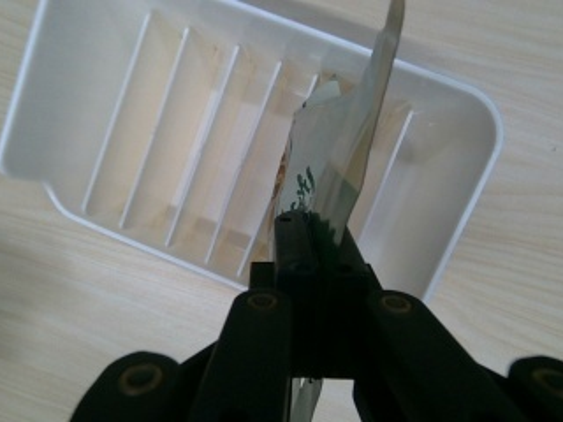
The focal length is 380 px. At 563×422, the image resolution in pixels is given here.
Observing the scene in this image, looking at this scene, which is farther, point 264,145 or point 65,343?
point 65,343

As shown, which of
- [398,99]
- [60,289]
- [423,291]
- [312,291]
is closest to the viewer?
[312,291]

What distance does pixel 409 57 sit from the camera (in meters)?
0.267

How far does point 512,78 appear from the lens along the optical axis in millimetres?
264

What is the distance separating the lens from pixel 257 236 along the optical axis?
0.281 metres

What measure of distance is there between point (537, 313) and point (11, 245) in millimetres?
400

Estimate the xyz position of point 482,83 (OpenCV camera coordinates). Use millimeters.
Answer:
(137, -87, 265)

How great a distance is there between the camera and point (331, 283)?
80 mm

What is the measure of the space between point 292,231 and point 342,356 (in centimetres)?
3.8

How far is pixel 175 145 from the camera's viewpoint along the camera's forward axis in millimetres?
252

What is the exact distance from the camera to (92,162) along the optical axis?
263 millimetres

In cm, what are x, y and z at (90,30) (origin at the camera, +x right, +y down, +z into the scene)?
(-11.3, -10.6, 22.0)

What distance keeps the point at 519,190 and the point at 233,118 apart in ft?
0.674

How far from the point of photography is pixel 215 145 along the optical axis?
266mm

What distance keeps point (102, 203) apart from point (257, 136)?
0.374 ft

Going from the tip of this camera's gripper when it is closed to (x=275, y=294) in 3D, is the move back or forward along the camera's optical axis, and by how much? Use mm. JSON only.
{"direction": "back", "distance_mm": 37}

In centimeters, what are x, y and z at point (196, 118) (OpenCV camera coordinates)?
(-6.1, -6.6, 26.9)

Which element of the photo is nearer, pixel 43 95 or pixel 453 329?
pixel 43 95

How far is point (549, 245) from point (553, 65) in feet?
0.399

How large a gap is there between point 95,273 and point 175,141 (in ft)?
0.420

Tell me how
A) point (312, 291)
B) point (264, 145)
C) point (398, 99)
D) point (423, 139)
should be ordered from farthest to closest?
point (264, 145) → point (423, 139) → point (398, 99) → point (312, 291)

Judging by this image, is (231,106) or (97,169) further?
(231,106)

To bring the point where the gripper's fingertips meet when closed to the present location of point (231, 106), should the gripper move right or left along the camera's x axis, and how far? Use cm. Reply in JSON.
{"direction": "left", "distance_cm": 3.9}

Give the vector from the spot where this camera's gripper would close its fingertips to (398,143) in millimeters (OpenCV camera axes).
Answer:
(60, -44, 102)

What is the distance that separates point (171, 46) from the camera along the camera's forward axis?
23.7 cm

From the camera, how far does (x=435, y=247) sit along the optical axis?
0.649ft

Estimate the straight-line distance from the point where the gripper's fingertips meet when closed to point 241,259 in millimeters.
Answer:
177
